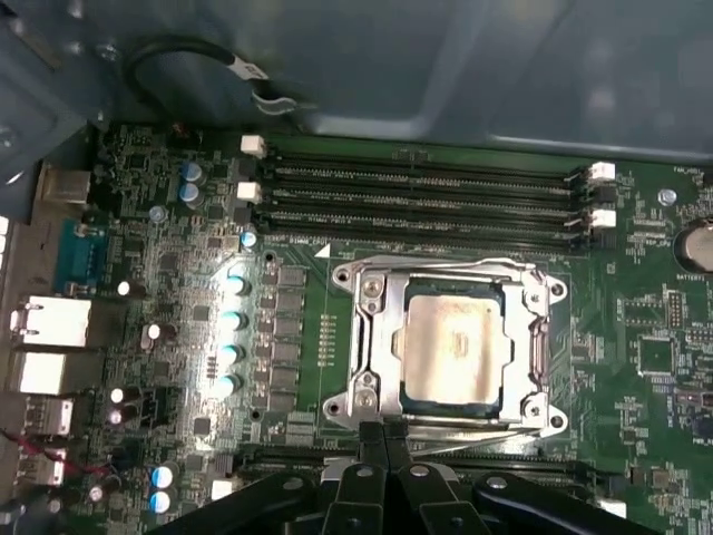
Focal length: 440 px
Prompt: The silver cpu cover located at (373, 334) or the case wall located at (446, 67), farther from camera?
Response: silver cpu cover

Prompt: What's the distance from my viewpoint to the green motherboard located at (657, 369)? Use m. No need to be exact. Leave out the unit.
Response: 0.19

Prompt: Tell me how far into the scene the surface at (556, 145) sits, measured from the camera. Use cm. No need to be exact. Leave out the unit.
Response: 20

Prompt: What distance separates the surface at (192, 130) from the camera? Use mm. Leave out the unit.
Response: 197

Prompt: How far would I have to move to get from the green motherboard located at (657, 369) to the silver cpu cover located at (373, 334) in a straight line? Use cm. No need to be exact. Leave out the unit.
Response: 13

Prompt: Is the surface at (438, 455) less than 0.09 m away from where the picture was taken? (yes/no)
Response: No.

